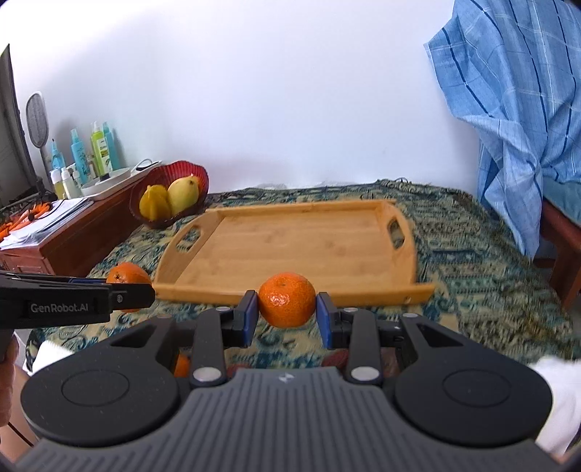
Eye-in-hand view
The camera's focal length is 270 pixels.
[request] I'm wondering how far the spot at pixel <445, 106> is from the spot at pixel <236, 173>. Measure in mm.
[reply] Around 640 millimetres.
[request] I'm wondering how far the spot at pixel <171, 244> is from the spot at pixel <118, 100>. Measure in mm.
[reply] Around 729 millimetres.
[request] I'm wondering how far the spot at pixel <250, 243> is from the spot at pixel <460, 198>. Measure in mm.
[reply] Around 462 millimetres.
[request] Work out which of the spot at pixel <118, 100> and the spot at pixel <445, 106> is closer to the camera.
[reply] The spot at pixel <445, 106> is closest.
